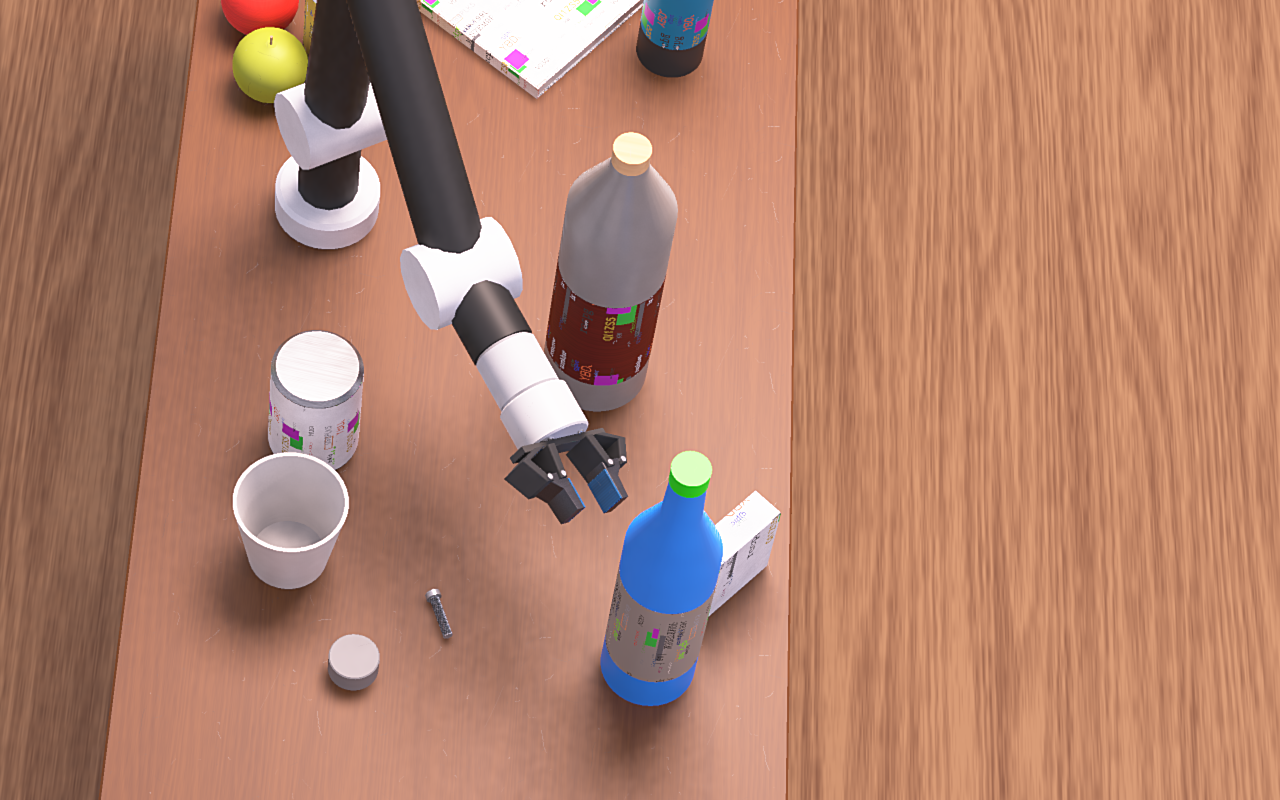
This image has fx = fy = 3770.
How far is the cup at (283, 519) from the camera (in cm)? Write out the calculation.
Actual size ≈ 10.4 cm
Opposite edges: (259, 577), (310, 456)
Size in pixels = √((310 − 259)² + (577 − 456)²) = 131 px
Distance = focal length × actual size ÷ size in pixels = 3770 × 10.4 ÷ 131 = 299.3 cm
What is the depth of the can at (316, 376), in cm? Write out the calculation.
Actual size ≈ 10.2 cm
Opposite edges: (310, 455), (320, 330)
Size in pixels = √((320 − 310)² + (455 − 330)²) = 125 px
Distance = focal length × actual size ÷ size in pixels = 3770 × 10.2 ÷ 125 = 307.6 cm
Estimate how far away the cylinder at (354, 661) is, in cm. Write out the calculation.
Actual size ≈ 4.4 cm
Opposite edges: (354, 634), (354, 689)
Size in pixels = 689 − 634 = 55 px
Distance = focal length × actual size ÷ size in pixels = 3770 × 4.4 ÷ 55 = 301.6 cm
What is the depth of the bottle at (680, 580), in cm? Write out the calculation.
Actual size ≈ 7.4 cm
Opposite edges: (619, 566), (714, 589)
Size in pixels = √((714 − 619)² + (589 − 566)²) = 98 px
Distance = focal length × actual size ÷ size in pixels = 3770 × 7.4 ÷ 98 = 284.7 cm
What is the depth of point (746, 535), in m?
2.988
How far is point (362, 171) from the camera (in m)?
3.200
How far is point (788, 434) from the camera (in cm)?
314.5
